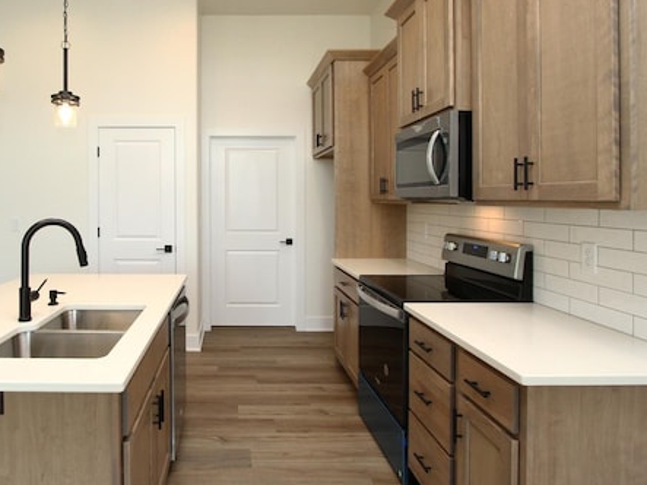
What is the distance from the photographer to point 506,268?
2559mm

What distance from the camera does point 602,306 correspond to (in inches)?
81.4

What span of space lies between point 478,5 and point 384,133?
160 centimetres

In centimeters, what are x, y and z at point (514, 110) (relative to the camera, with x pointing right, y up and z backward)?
(73, 51, -207)

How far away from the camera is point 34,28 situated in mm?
4333

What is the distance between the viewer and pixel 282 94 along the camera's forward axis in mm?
5284

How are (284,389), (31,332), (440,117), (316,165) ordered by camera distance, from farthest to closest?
(316,165) → (284,389) → (440,117) → (31,332)

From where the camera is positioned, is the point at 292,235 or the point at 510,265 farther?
the point at 292,235

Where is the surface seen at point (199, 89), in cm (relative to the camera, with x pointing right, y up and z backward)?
(-122, 150, -497)

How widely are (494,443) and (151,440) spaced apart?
1190mm

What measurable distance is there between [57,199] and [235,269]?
188cm

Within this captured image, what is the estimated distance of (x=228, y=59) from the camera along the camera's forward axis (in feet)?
17.0

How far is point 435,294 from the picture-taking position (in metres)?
2.69

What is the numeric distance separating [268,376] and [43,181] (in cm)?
264

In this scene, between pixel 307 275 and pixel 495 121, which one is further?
pixel 307 275

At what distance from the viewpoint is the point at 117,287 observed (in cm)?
280

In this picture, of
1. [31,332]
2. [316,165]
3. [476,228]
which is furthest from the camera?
[316,165]

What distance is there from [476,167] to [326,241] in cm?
317

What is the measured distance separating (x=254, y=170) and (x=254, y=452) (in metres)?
3.20

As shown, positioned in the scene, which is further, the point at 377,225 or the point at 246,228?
the point at 246,228

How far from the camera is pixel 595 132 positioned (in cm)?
164

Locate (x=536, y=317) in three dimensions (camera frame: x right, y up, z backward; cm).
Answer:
(85, -30, -220)

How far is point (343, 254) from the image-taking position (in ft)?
13.9
